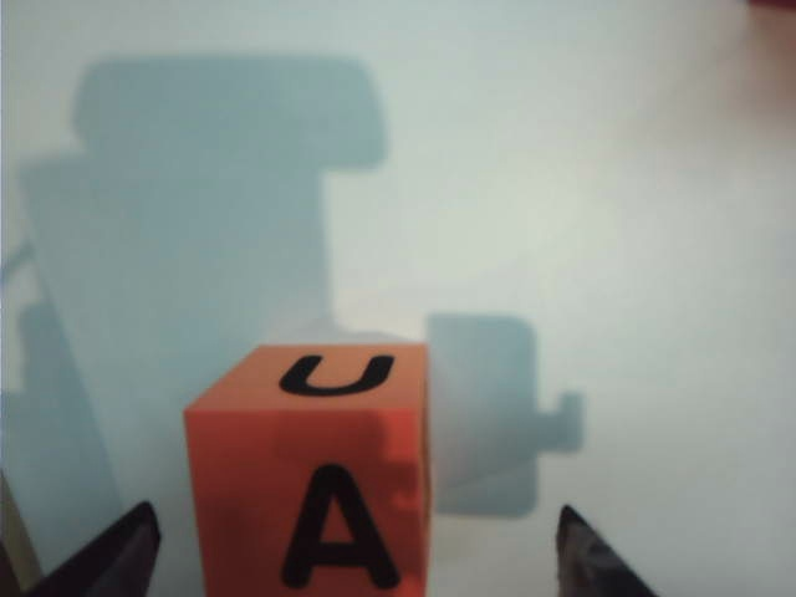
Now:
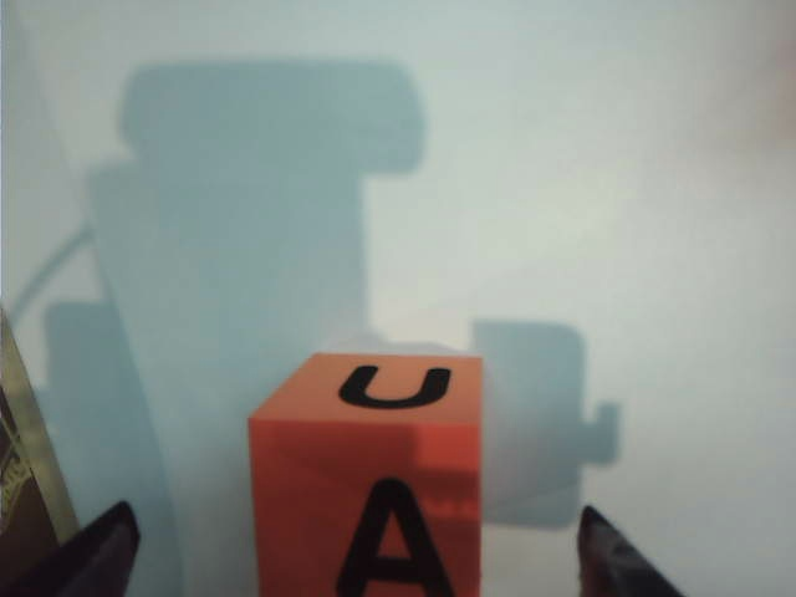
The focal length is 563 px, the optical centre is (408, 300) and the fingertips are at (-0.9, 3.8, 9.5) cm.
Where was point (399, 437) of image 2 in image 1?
[338, 424]
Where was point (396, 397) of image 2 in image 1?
[336, 385]
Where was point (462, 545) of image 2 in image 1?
[404, 525]
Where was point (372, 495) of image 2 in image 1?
[313, 482]
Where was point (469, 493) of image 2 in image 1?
[410, 475]
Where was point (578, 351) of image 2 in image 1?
[529, 342]
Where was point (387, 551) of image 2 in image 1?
[330, 536]
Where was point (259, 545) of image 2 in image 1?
[200, 536]
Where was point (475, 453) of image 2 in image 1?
[417, 437]
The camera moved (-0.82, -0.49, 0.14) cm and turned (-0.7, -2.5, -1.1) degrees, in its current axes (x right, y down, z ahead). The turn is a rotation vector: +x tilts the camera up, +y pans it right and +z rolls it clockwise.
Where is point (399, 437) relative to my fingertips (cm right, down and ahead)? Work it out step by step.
Match in image 1: (338, 424)
Lens distortion: small
Without the rotation = (338, 424) rotated by (0.7, 2.5, 1.1) degrees = (361, 415)
Parallax in x = 361 - 399 = -38 px
Pixels from centre = 361 - 408 = -47 px
Depth = (focal length * move right - pixels from centre * move ahead) / parallax = (563 * (-0.82) - (-47) * 0.14) / (-38) = (-461.66 - (-6.58)) / (-38) = -455.08 / (-38) = 12.0 cm
Right of the camera = (x - centre x) * depth / focal length = (399 - 408) * 12.0 / 563 = -0.2 cm
Down from the camera = (y - centre y) * depth / focal length = (437 - 300) * 12.0 / 563 = 2.9 cm
Offset = (right, down, depth) - fingertips = (-0.2, 2.9, 12.0) - (-0.9, 3.8, 9.5) = (0.7, -0.9, 2.5) cm
Is that point where the fingertips would close? no
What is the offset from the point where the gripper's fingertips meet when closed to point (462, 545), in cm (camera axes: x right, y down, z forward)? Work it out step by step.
Match in image 1: (404, 525)
Lens distortion: small
Without the rotation = (404, 525) rotated by (0.7, 2.5, 1.1) degrees = (424, 517)
Parallax in x = 424 - 462 = -38 px
Pixels from centre = 424 - 408 = 16 px
Depth = (focal length * move right - pixels from centre * move ahead) / parallax = (563 * (-0.82) - 16 * 0.14) / (-38) = (-461.66 - 2.24) / (-38) = -463.9 / (-38) = 12.2 cm
Right of the camera = (x - centre x) * depth / focal length = (462 - 408) * 12.2 / 563 = 1.2 cm
Down from the camera = (y - centre y) * depth / focal length = (545 - 300) * 12.2 / 563 = 5.3 cm
Offset = (right, down, depth) - fingertips = (1.2, 5.3, 12.2) - (-0.9, 3.8, 9.5) = (2.1, 1.5, 2.7) cm
Is that point where the fingertips would close? no
